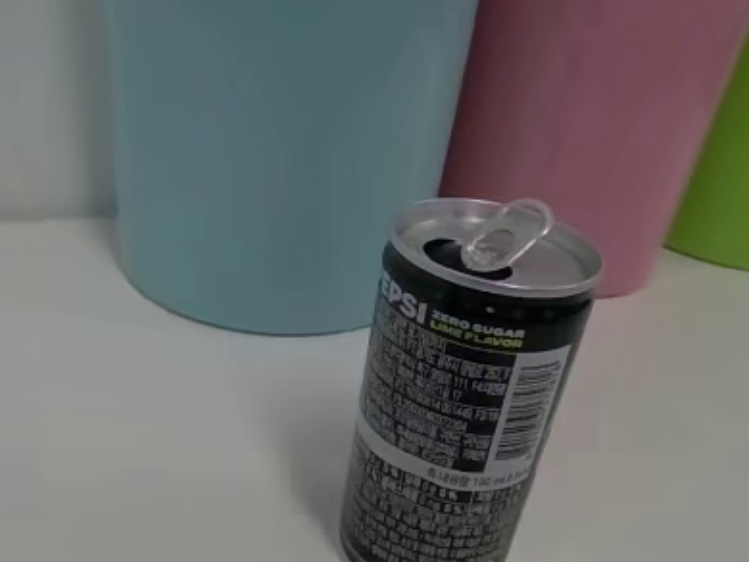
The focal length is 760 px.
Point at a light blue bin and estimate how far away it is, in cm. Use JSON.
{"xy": [290, 18], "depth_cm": 26.1}
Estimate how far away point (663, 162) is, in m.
0.375
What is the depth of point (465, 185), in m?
0.397
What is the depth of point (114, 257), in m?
0.379
